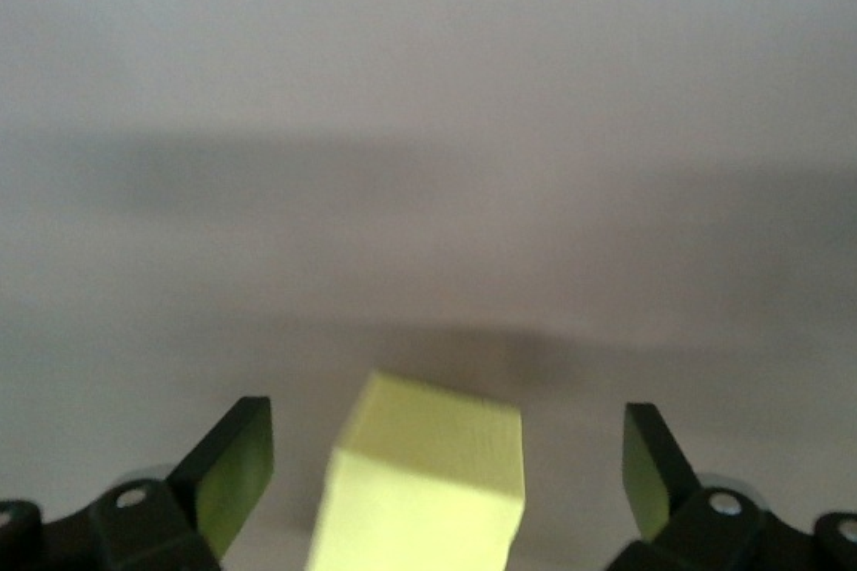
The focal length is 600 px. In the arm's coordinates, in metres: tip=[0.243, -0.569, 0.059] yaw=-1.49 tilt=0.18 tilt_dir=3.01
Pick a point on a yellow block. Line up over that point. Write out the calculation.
Yellow block: pixel (425, 469)
Going straight down, the gripper lands at: (466, 323)
Error right in the picture ≈ -0.010 m
Error up in the picture ≈ -0.021 m
Picture right, in the arm's axes = (cos(yaw), sin(yaw)) = (cos(-1.49), sin(-1.49)) = (0.081, -0.997)
Picture up, in the arm's axes = (-sin(yaw), cos(yaw)) = (0.997, 0.081)
Move = error right * picture right + error up * picture up = -0.010 * (0.081, -0.997) + (-0.021) * (0.997, 0.081) = (-0.022, 0.008) m
Goal = tip + move = (0.243, -0.569) + (-0.022, 0.008) = (0.221, -0.561) m
Length of the move = sqrt((-0.022)^2 + 0.008^2) = 0.023 m
Already lined up (within 0.02 m)? 0.023 >= 0.02, so no
